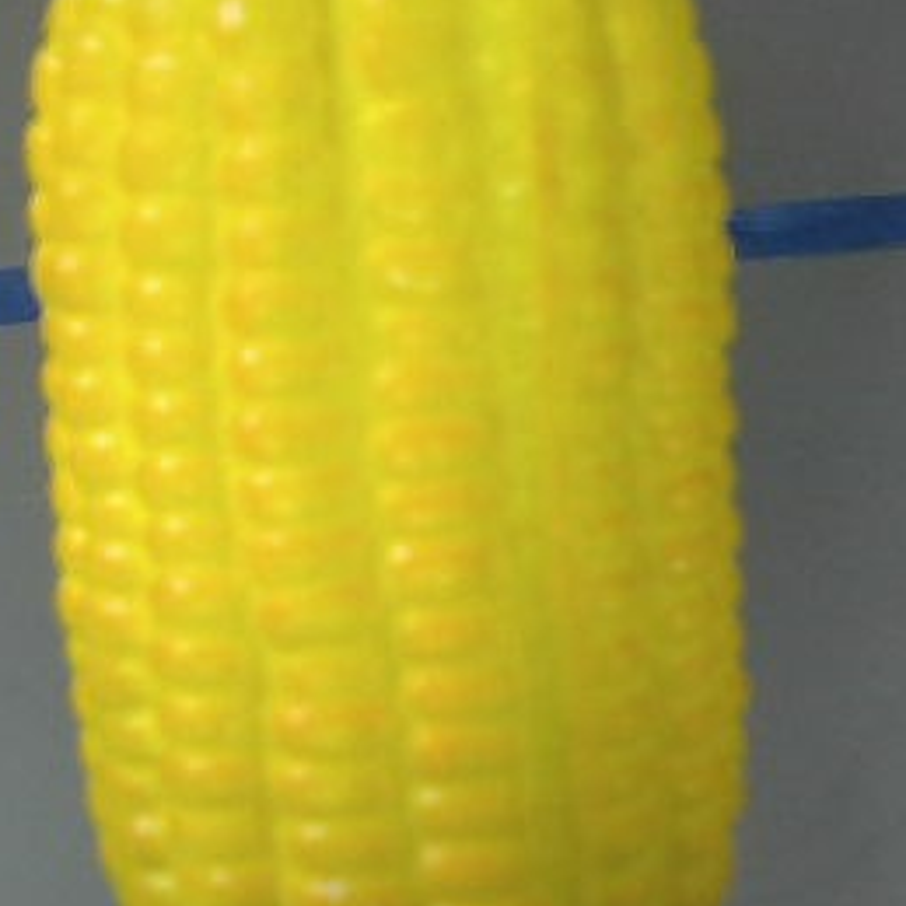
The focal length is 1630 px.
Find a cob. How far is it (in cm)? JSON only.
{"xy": [379, 148], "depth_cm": 10.4}
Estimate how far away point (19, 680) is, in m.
0.283
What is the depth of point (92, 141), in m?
0.111
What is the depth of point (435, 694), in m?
0.104
